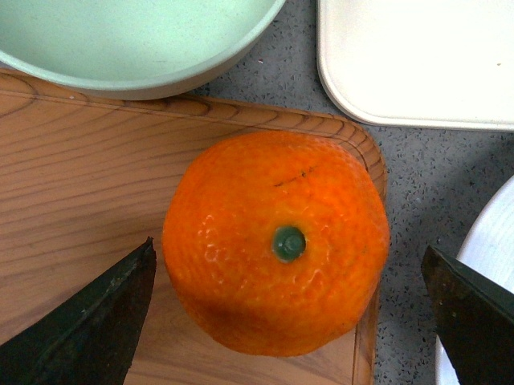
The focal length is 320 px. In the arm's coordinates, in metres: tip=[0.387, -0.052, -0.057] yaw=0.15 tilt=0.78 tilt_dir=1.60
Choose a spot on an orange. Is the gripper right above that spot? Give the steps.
Orange: pixel (273, 241)
Going straight down, the gripper lands at: (288, 255)
Offset right in the image ≈ -0.009 m
Offset up in the image ≈ 0.001 m
Image right, in the arm's axes = (cos(yaw), sin(yaw)) = (cos(0.15), sin(0.15)) = (0.989, 0.149)
Image up, in the arm's axes = (-sin(yaw), cos(yaw)) = (-0.149, 0.989)
Move = offset right × image right + offset up × image up = -0.009 × (0.989, 0.149) + 0.001 × (-0.149, 0.989) = (-0.009, 0.000) m
Target = tip + move = (0.387, -0.052) + (-0.009, 0.000) = (0.378, -0.052) m
Length of the move = √((-0.009)² + 0.000²) = 0.009 m
Lined up (within 0.02 m)? 0.009 < 0.02, so yes
